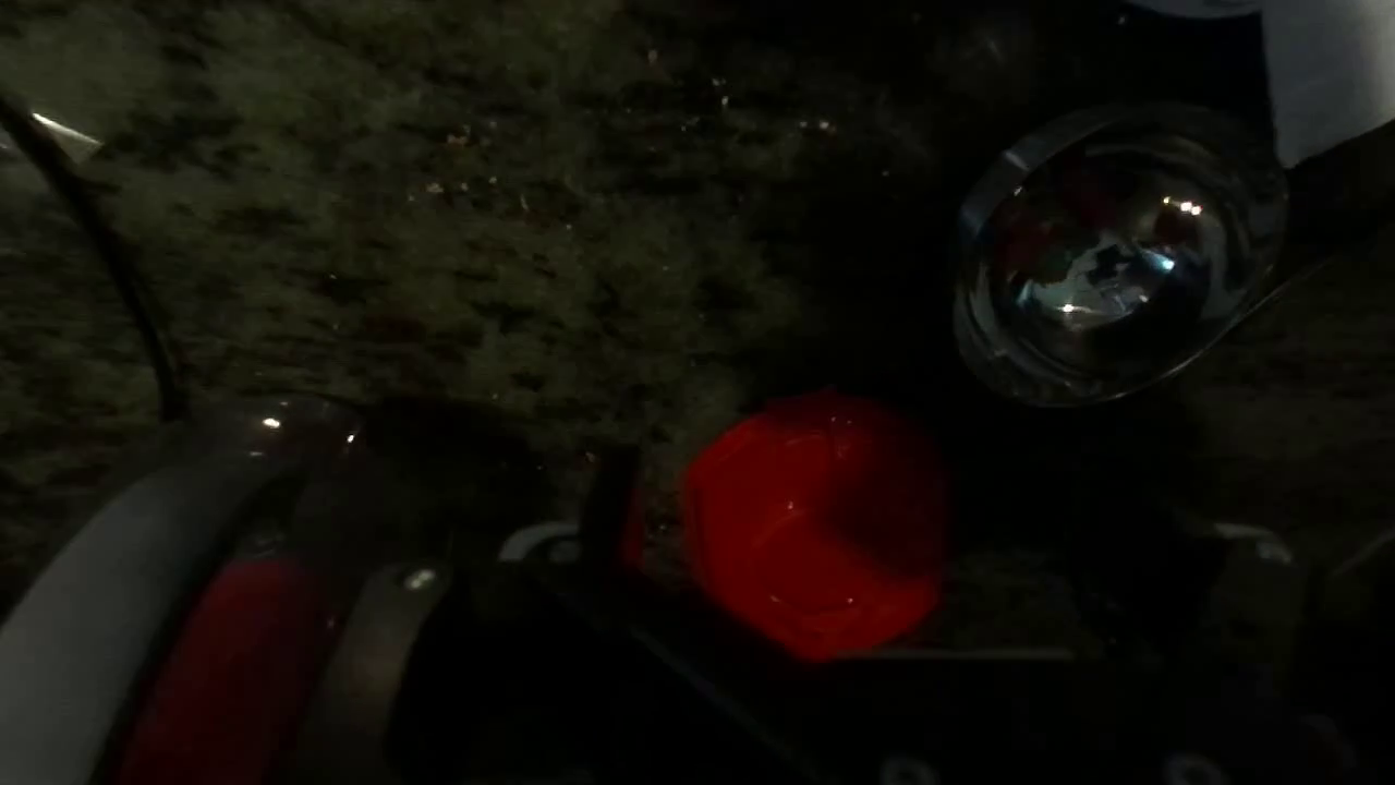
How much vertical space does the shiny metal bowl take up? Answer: 2.5 in.
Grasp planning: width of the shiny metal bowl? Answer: 4.6 in.
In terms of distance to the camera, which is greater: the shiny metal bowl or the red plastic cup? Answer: The red plastic cup.
